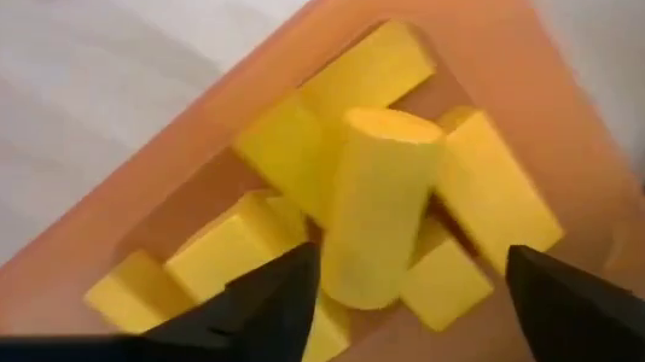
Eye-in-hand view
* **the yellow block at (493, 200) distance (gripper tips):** 45 millimetres
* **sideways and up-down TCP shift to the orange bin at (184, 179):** Left 95 millimetres and up 1 millimetre
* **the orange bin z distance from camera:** 166 millimetres
